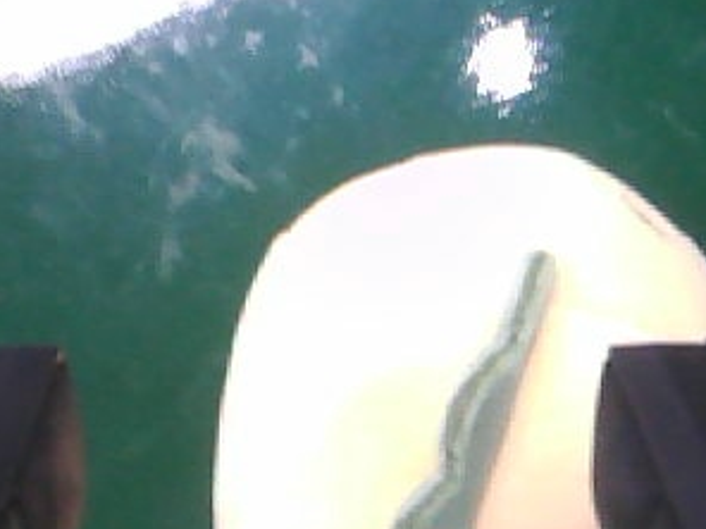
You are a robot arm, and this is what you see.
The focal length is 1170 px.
The estimated depth of the pale yellow plush ball at (363, 322) from the camera is 156 millimeters.
As far as I can tell, pixel (153, 465) is 220 millimeters from the camera.
Of pixel (56, 470) and pixel (263, 356), the camera is closer to pixel (56, 470).
Measured in 3D, the distance from pixel (482, 187) to the pale yellow plush ball at (363, 322) is 26 millimeters.
